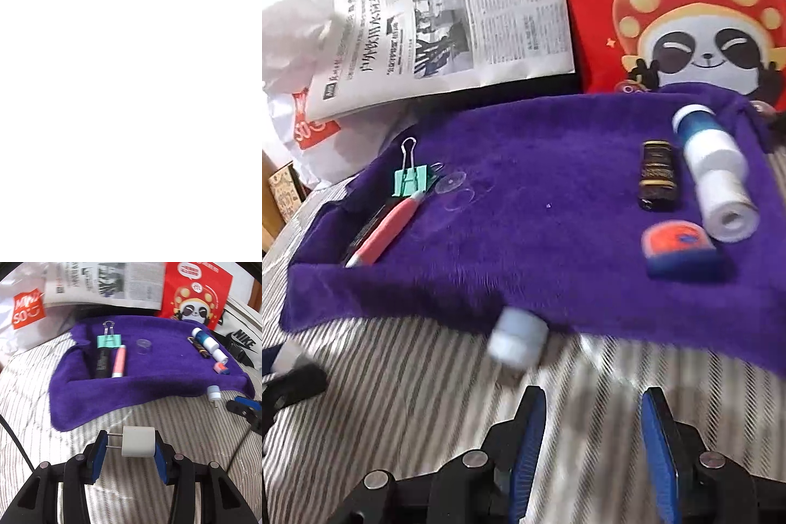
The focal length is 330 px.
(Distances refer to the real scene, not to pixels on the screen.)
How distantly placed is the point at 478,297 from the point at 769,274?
126mm

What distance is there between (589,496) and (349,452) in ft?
0.441

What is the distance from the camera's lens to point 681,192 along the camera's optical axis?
0.192 metres

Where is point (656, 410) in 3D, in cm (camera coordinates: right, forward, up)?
(4.0, 9.0, -4.5)

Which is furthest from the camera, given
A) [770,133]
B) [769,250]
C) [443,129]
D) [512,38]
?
[443,129]

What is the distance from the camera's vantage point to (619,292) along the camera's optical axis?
0.121 m

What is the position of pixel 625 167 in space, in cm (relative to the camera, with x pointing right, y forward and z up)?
(7.0, 22.6, 7.0)

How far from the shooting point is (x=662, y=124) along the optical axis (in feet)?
0.783

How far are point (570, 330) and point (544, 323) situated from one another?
0.046 ft

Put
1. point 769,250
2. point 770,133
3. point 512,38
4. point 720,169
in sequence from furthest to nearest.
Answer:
point 512,38
point 770,133
point 720,169
point 769,250

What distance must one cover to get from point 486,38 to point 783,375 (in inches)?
13.50

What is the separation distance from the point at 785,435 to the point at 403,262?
24.4cm

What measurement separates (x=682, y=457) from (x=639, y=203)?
0.516 feet

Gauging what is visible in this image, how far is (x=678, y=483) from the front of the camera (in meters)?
0.058

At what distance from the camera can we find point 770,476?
0.082 m

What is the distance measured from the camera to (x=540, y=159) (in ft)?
0.864

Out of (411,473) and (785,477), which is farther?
(411,473)

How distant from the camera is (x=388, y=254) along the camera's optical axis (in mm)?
242

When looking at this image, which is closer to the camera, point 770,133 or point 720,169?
point 720,169

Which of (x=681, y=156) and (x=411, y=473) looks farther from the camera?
(x=681, y=156)

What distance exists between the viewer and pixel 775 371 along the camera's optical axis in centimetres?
10.6

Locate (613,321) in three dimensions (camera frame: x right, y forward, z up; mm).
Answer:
(36, 130, -24)

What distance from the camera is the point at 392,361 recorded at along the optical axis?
17.9cm
